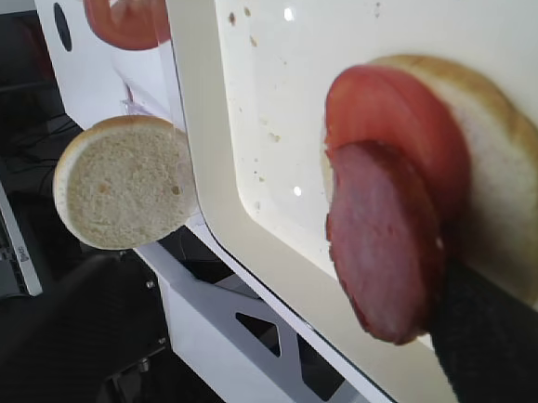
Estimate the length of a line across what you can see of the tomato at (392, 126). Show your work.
Real span ≈ 5.3 cm
Endpoints: (330, 89), (470, 174)
Apparent span = √((470 − 330)² + (174 − 89)²) = 164 px
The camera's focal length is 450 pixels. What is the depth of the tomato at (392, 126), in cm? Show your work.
Distance from the camera = focal length × real span ÷ apparent span = 450 × 5.3 ÷ 164 = 14.5 cm
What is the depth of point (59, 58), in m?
0.626
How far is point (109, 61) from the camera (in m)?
0.438
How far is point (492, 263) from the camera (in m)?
0.131
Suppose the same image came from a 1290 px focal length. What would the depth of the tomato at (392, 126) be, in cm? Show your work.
Distance from the camera = focal length × real span ÷ apparent span = 1290 × 5.3 ÷ 164 = 41.7 cm
